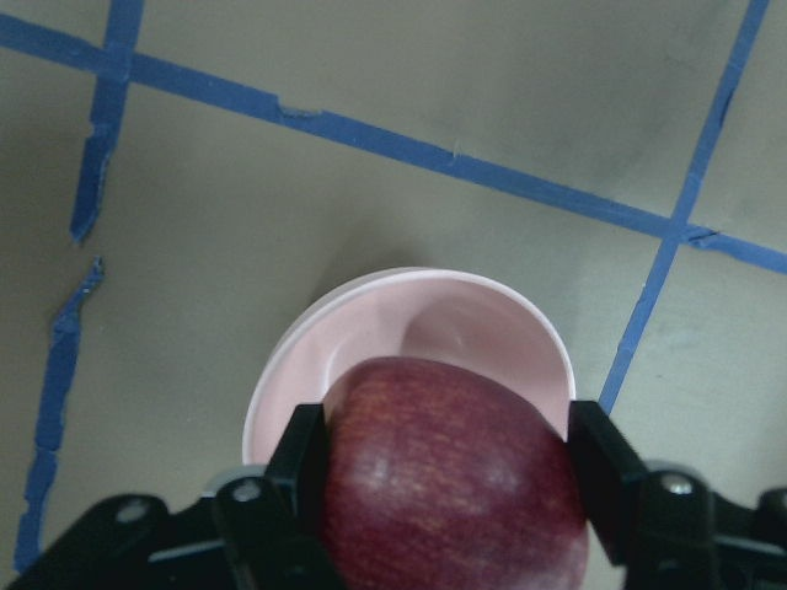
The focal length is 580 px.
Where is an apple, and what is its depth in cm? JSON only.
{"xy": [451, 492], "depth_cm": 11.9}
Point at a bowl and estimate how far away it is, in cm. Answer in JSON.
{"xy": [465, 320], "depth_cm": 21.7}
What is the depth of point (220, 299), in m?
0.23
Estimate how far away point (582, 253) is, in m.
0.26
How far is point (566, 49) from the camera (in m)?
0.23
